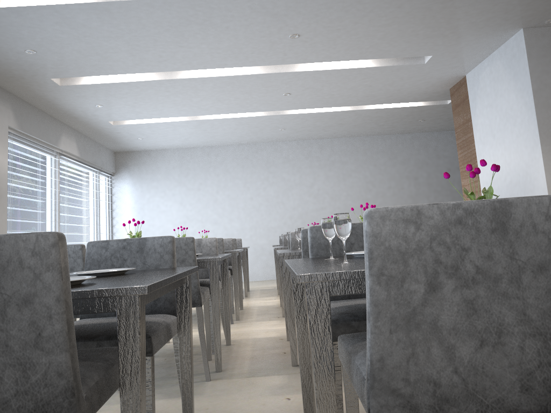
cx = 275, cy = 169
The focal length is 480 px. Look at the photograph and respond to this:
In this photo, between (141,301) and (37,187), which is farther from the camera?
(37,187)

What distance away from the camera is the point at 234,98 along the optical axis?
5.98 m

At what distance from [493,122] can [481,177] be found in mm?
694

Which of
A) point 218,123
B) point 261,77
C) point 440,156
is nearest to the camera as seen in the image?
point 261,77

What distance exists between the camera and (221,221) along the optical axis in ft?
28.3

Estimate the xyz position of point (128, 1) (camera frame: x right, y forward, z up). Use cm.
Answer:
(-107, 347, 122)

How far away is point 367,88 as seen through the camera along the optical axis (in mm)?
5963

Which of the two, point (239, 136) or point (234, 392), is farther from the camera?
point (239, 136)

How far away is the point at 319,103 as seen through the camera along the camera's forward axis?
649 cm

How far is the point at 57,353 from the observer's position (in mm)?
905

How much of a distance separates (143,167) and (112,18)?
17.4 feet

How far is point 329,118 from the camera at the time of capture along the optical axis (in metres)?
7.33

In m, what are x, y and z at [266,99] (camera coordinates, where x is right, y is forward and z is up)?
(-0.11, 6.12, 0.90)

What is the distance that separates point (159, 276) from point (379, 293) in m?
0.69

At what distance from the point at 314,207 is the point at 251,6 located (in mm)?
5479

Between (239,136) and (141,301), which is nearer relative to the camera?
(141,301)

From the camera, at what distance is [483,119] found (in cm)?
534

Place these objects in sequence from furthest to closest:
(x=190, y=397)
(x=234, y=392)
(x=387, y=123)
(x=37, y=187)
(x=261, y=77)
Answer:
(x=387, y=123)
(x=37, y=187)
(x=261, y=77)
(x=234, y=392)
(x=190, y=397)

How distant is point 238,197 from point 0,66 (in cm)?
486

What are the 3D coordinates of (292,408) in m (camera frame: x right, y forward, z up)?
(0.07, 2.01, -1.02)

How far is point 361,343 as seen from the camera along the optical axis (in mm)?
1135

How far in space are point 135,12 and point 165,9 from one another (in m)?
0.24

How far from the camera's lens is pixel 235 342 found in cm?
341
